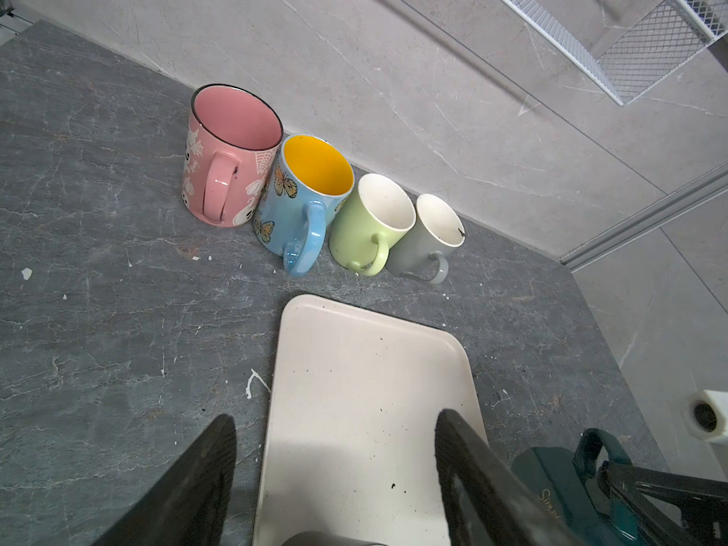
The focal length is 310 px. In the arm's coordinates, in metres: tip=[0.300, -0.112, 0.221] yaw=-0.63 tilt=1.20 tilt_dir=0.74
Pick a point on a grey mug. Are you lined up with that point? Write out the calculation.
Grey mug: pixel (436, 235)
Where the gripper would land if it went straight down: (215, 490)
Error right in the picture ~ 0.189 m
Error up in the picture ~ 0.238 m
Picture right, in the arm's axes = (cos(yaw), sin(yaw)) = (cos(-0.63), sin(-0.63)) = (0.808, -0.589)
Picture up, in the arm's axes = (-sin(yaw), cos(yaw)) = (0.589, 0.808)
Move = error right * picture right + error up * picture up = 0.189 * (0.808, -0.589) + 0.238 * (0.589, 0.808) = (0.293, 0.081) m
New position = tip + move = (0.300, -0.112) + (0.293, 0.081) = (0.593, -0.031) m
Length of the move = sqrt(0.293**2 + 0.081**2) = 0.304 m
Lined up (within 0.02 m)? 0.304 >= 0.02, so no
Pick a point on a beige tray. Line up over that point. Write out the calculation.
Beige tray: pixel (369, 372)
Where the gripper would land if it went straight down: (215, 490)
Error right in the picture ~ 0.146 m
Error up in the picture ~ 0.107 m
Picture right, in the arm's axes = (cos(yaw), sin(yaw)) = (cos(-0.63), sin(-0.63)) = (0.808, -0.589)
Picture up, in the arm's axes = (-sin(yaw), cos(yaw)) = (0.589, 0.808)
Move = error right * picture right + error up * picture up = 0.146 * (0.808, -0.589) + 0.107 * (0.589, 0.808) = (0.181, 0.000) m
New position = tip + move = (0.300, -0.112) + (0.181, 0.000) = (0.481, -0.112) m
Length of the move = sqrt(0.181**2 + 0.000**2) = 0.181 m
Lined up to begin with (within 0.02 m)? 0.181 >= 0.02, so no
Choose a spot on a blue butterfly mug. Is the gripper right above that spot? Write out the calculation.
Blue butterfly mug: pixel (317, 194)
Where the gripper would land if it went straight down: (215, 490)
Error right in the picture ~ 0.024 m
Error up in the picture ~ 0.211 m
Picture right, in the arm's axes = (cos(yaw), sin(yaw)) = (cos(-0.63), sin(-0.63)) = (0.808, -0.589)
Picture up, in the arm's axes = (-sin(yaw), cos(yaw)) = (0.589, 0.808)
Move = error right * picture right + error up * picture up = 0.024 * (0.808, -0.589) + 0.211 * (0.589, 0.808) = (0.144, 0.156) m
New position = tip + move = (0.300, -0.112) + (0.144, 0.156) = (0.444, 0.044) m
Length of the move = sqrt(0.144**2 + 0.156**2) = 0.212 m
Lined up (within 0.02 m)? 0.212 >= 0.02, so no
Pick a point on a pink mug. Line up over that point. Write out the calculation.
Pink mug: pixel (235, 128)
Where the gripper would land if it went straight down: (215, 490)
Error right in the picture ~ -0.064 m (measured in the arm's xy plane; from this camera angle, the point appears right of the landing spot)
Error up in the picture ~ 0.296 m
Picture right, in the arm's axes = (cos(yaw), sin(yaw)) = (cos(-0.63), sin(-0.63)) = (0.808, -0.589)
Picture up, in the arm's axes = (-sin(yaw), cos(yaw)) = (0.589, 0.808)
Move = error right * picture right + error up * picture up = -0.064 * (0.808, -0.589) + 0.296 * (0.589, 0.808) = (0.123, 0.277) m
New position = tip + move = (0.300, -0.112) + (0.123, 0.277) = (0.423, 0.165) m
Length of the move = sqrt(0.123**2 + 0.277**2) = 0.303 m
Lined up to begin with (within 0.02 m)? 0.303 >= 0.02, so no
